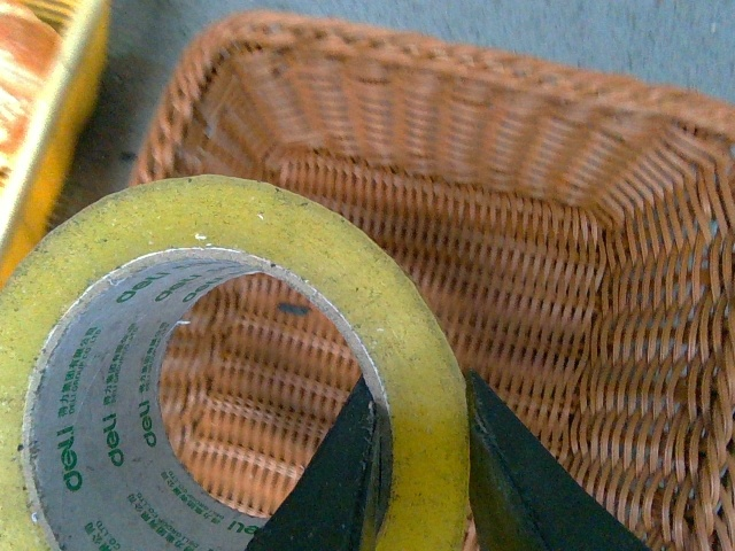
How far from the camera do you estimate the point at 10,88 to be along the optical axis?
0.208 m

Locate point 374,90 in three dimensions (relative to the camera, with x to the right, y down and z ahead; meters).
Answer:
(0.003, -0.083, 0.198)

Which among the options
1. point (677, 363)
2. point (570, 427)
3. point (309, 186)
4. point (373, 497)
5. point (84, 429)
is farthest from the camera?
point (309, 186)

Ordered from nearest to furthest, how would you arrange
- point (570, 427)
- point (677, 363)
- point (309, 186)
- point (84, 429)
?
point (84, 429) < point (677, 363) < point (570, 427) < point (309, 186)

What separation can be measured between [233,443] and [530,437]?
6.62 inches

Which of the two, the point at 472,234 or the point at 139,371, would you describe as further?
the point at 472,234

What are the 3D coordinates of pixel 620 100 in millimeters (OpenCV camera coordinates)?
(96, -69, 173)

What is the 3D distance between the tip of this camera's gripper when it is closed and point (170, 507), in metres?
0.072

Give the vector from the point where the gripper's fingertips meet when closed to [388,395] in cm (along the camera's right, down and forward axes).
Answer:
(-0.4, -0.1, -1.4)

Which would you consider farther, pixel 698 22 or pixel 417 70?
pixel 698 22

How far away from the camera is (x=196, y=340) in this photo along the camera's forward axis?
0.210 meters

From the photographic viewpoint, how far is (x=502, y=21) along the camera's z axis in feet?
0.852

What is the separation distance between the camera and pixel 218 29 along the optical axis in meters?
0.192

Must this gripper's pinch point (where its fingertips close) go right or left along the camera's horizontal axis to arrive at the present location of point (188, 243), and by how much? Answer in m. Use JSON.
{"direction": "left", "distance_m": 0.043}

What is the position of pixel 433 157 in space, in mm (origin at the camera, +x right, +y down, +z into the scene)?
(32, -60, 222)

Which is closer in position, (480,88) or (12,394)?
(12,394)

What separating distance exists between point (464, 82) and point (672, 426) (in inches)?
6.05

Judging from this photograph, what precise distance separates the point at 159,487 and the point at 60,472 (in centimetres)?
3.1

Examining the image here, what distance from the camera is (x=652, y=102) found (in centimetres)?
17.1

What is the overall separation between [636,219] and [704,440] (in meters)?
0.096

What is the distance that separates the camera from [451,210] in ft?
0.741

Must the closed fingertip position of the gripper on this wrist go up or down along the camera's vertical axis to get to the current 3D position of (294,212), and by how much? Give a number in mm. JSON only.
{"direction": "up", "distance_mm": 36}

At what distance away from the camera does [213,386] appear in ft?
0.715

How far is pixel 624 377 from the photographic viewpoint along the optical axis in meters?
0.190

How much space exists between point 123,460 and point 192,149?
5.01 inches

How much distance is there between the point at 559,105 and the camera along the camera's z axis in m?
0.180

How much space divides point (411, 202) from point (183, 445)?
15.9cm
